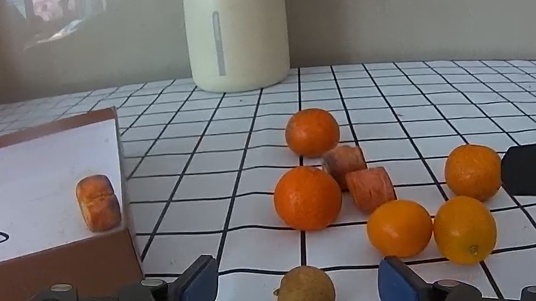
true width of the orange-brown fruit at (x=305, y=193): 3.9 centimetres
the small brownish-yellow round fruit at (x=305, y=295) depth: 16.6 centimetres
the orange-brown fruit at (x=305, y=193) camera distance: 22.7 centimetres
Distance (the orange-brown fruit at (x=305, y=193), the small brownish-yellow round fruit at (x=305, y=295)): 7.2 centimetres
